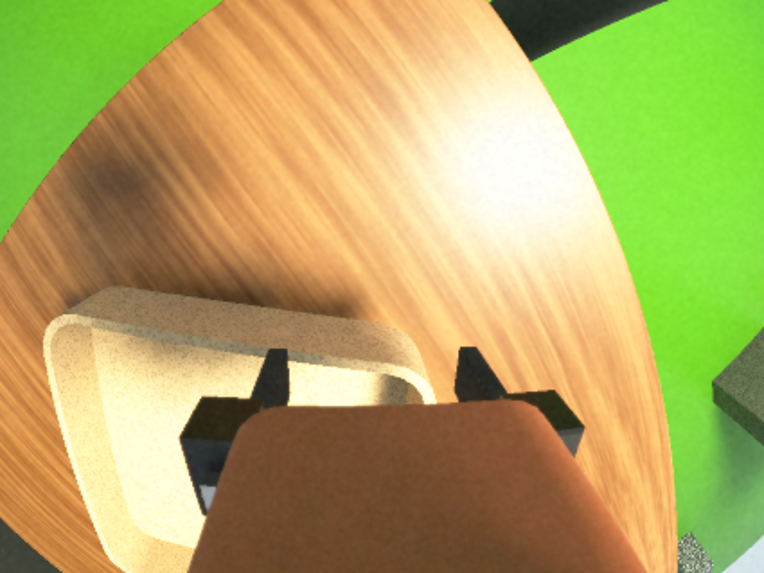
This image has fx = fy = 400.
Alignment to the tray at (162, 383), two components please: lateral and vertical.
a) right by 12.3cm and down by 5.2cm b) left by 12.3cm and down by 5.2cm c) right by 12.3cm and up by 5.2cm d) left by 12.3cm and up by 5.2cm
b

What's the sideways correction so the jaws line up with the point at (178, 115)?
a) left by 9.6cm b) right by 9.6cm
a

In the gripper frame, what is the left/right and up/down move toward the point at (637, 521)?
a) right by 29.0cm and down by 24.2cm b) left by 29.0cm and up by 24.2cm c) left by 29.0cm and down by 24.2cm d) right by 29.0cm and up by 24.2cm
a

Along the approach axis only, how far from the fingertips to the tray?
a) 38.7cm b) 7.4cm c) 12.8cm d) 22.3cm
b

